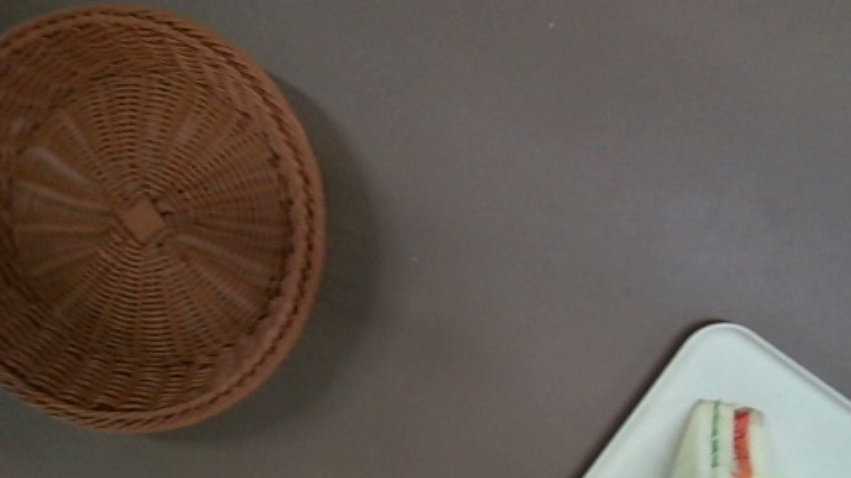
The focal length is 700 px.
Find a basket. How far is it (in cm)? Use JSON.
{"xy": [115, 215], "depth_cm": 50.7}
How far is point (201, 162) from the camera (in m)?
0.50
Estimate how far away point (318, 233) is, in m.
0.46
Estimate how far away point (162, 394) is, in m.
0.50
